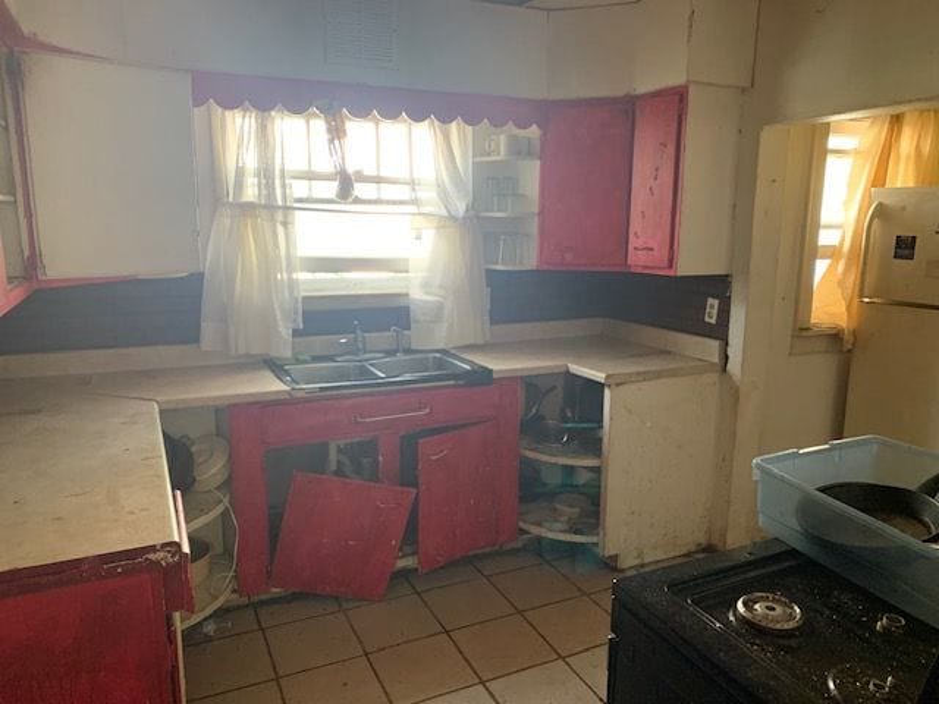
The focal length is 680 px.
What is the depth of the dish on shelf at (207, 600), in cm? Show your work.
Opposite edges: (234, 569), (181, 625)
Actual size ≈ 26.4 cm
Size in pixels = √((234 - 181)² + (625 - 569)²) = 77 px
Depth = focal length · actual size / size in pixels = 680 · 26.4 / 77 = 233.1 cm
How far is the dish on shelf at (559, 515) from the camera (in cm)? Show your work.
Opposite edges: (519, 513), (599, 520)
Actual size ≈ 33.6 cm
Size in pixels = √((599 - 519)² + (520 - 513)²) = 80 px
Depth = focal length · actual size / size in pixels = 680 · 33.6 / 80 = 285.6 cm
